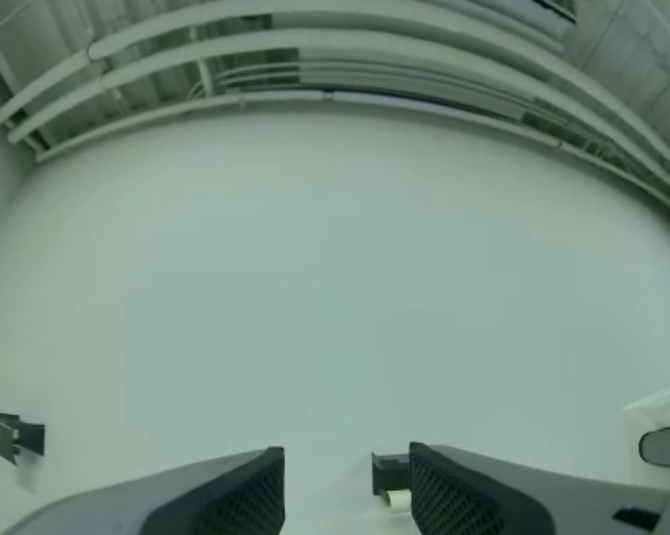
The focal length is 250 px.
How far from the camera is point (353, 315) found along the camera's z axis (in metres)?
0.612

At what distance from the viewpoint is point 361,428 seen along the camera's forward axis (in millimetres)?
467

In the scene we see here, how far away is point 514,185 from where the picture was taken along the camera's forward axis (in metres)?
0.990

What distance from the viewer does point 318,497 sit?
1.258ft

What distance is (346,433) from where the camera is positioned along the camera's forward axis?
0.461m

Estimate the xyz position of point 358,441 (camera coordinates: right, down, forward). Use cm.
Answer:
(5.1, 37.7, 45.2)

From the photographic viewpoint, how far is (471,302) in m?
0.647

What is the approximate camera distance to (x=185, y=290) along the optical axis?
0.637m

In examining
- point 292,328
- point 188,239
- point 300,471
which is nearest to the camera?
point 300,471

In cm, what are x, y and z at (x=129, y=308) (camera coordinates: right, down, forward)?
(-60.1, 9.2, 60.1)

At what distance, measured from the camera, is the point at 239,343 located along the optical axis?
1.849 ft

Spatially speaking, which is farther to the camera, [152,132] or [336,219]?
[152,132]

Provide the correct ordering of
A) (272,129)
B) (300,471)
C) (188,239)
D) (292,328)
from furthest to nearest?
(272,129), (188,239), (292,328), (300,471)

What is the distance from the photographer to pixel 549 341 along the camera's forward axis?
0.591 meters

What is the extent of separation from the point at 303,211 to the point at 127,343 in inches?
25.46

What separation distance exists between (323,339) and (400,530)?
49.5cm

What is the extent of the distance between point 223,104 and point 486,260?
1326 mm

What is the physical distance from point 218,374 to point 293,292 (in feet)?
0.920

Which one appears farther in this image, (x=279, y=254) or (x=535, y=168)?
(x=535, y=168)

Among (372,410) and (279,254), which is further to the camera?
(279,254)

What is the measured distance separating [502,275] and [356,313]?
1.634ft

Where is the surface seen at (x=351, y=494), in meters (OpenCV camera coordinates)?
(0.035, 0.481, 0.391)

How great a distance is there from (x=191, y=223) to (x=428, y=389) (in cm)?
86.0
